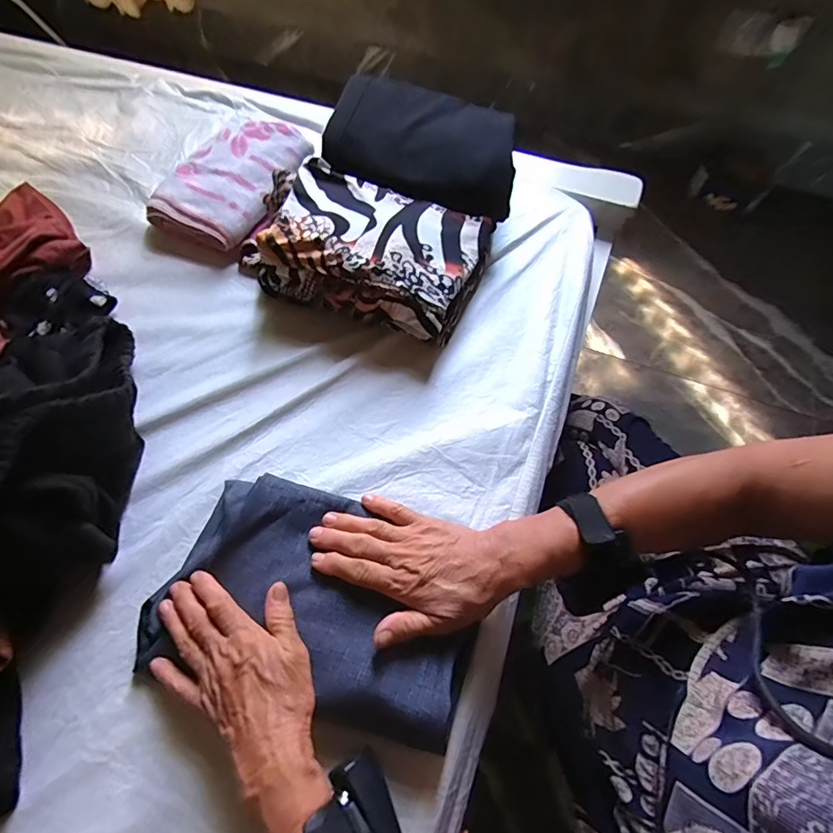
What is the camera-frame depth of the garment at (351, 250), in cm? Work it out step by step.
Edge pixels: (264, 200), (481, 278)
Physical size across the line of sight ≈ 27.4 cm
Apparent size = sqrt((481 - 264)^2 + (278 - 200)^2) = 231 px
Focal length ≈ 470 px
Depth = focal length * physical size / apparent size = 470 * 27.4 / 231 = 55.7 cm
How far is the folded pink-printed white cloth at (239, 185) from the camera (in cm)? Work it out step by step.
Edge pixels: (278, 120), (185, 233)
Physical size across the line of sight ≈ 19.5 cm
Apparent size = sqrt((278 - 185)^2 + (233 - 120)^2) = 146 px
Depth = focal length * physical size / apparent size = 470 * 19.5 / 146 = 62.8 cm
